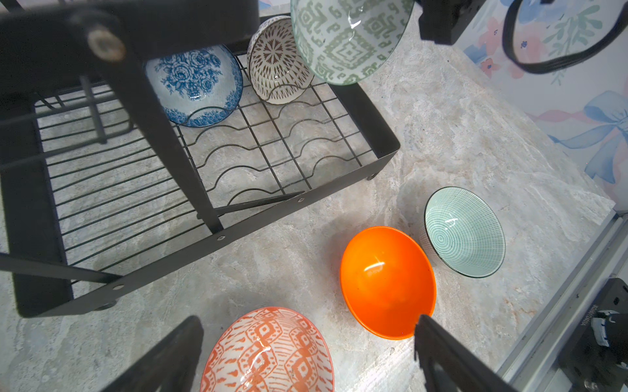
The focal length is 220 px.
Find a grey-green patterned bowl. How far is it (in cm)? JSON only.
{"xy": [463, 232], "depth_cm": 32.4}
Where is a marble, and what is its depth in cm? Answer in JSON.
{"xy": [472, 143], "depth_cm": 42.5}
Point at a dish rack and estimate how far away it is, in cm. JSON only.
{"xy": [112, 192], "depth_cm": 28.3}
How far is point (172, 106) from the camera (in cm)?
30.2
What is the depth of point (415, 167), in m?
0.38
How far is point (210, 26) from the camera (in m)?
0.08
